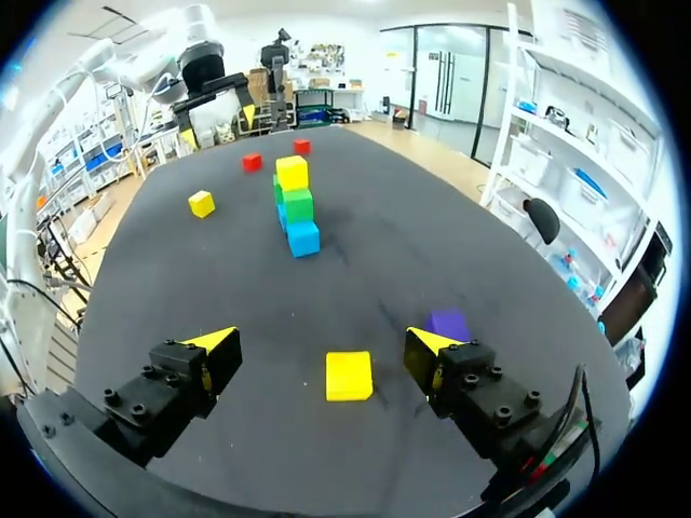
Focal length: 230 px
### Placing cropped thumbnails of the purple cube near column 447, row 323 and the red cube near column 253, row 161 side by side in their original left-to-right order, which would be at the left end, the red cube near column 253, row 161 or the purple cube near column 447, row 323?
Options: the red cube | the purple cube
the red cube

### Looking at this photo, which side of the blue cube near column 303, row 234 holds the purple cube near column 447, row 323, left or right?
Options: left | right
right

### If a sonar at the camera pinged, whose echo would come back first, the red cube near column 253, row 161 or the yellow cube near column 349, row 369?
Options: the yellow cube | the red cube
the yellow cube

